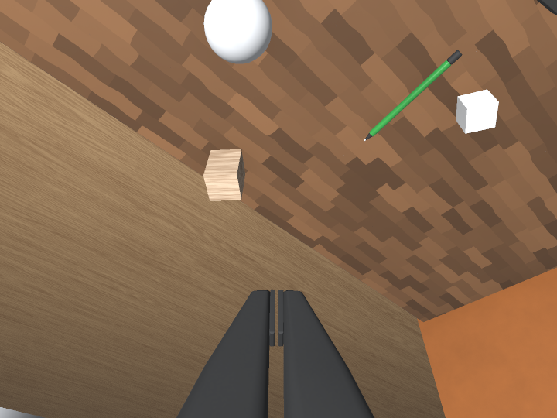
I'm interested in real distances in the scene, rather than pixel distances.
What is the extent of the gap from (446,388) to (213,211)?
1140mm

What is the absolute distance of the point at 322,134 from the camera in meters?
0.470

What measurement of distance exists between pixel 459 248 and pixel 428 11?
0.399m

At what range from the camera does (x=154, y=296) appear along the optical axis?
6.760 feet

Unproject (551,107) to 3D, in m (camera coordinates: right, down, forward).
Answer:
(0.335, -0.124, 0.437)

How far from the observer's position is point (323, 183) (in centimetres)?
52.7

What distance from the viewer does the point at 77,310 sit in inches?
85.81

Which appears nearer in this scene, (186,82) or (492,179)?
(186,82)

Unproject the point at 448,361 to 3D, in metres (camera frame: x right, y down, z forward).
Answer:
(0.334, 0.300, 0.701)

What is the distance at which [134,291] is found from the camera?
2028mm

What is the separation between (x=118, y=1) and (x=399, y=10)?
11.43 inches

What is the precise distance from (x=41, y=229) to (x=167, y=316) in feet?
2.904

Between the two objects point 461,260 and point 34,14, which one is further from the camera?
point 461,260

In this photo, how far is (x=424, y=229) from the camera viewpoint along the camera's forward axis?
0.587 m

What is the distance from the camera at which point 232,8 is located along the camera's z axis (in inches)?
12.56

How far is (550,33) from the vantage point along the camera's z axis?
38.0cm

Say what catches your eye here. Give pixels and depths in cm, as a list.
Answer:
- cube [476, 111]: 40.7 cm
- pen [415, 94]: 42.1 cm
- block [224, 175]: 44.8 cm
- ball [238, 29]: 32.4 cm

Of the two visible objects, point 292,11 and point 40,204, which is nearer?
point 292,11
